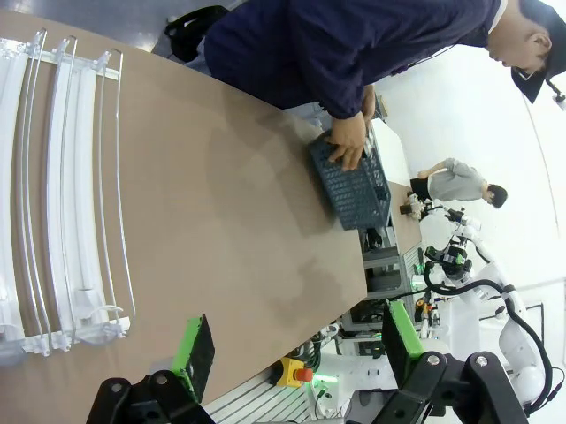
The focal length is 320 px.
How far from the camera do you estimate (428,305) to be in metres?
2.60

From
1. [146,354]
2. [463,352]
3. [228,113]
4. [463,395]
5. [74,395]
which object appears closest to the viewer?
[463,395]

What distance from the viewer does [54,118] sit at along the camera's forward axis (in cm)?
31.4

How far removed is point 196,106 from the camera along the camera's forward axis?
1.817ft

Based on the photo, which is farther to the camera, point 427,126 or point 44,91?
point 427,126

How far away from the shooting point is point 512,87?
3.21m

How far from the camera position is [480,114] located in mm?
3511

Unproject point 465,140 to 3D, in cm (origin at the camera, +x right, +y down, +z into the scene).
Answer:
(232.5, -115.2, 367.1)

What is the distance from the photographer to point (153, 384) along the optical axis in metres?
0.10

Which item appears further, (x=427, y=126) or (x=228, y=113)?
(x=427, y=126)

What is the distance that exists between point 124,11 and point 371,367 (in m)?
2.07

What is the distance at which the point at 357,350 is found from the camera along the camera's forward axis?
289.6 cm

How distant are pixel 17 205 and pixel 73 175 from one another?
87 mm

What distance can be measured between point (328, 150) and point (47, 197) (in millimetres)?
718

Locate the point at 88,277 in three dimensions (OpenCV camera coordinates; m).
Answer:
(-0.244, 0.060, 0.334)

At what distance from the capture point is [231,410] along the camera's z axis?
66.0 centimetres

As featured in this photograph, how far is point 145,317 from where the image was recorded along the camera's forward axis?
1.306ft

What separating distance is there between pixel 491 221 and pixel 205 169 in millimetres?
4142

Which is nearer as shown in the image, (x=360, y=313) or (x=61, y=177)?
(x=61, y=177)

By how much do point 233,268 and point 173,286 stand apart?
0.14 m

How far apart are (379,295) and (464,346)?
92.9cm

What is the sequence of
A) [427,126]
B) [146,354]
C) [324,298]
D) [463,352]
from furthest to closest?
[427,126] → [463,352] → [324,298] → [146,354]

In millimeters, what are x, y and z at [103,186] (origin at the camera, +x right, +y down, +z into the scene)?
(-247, -55, 377)
